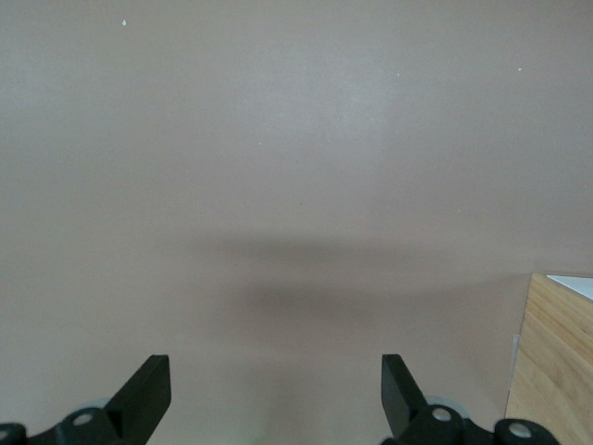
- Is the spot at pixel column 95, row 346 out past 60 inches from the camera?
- No
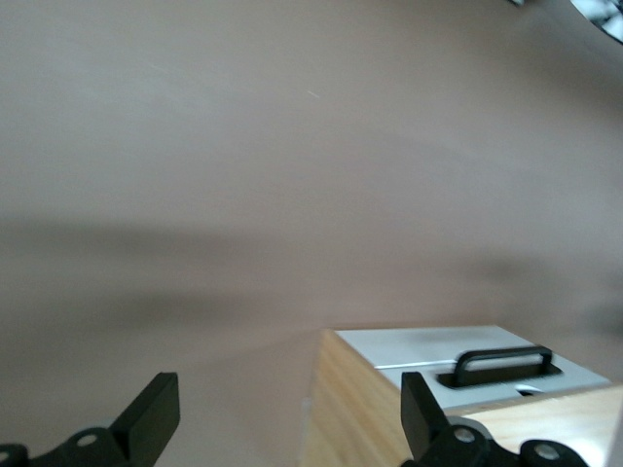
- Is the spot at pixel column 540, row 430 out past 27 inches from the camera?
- No
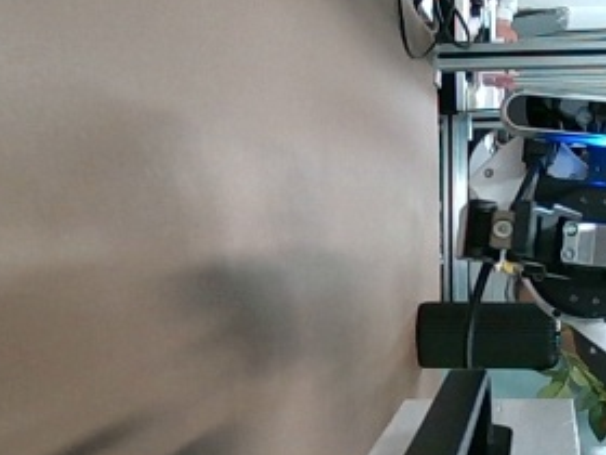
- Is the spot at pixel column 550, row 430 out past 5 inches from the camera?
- Yes
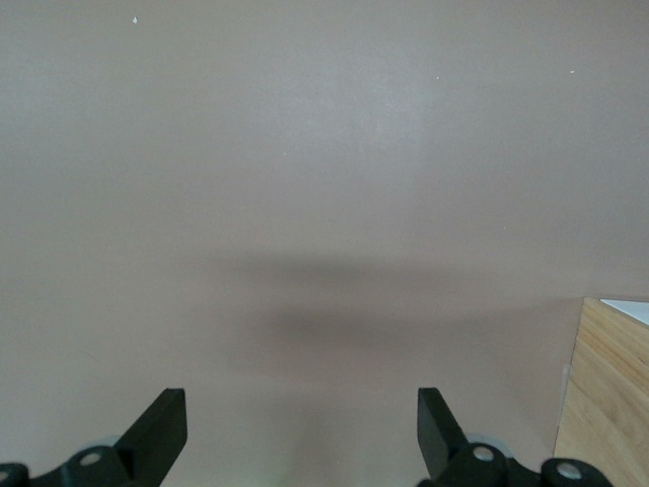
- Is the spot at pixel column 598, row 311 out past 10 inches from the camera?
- Yes
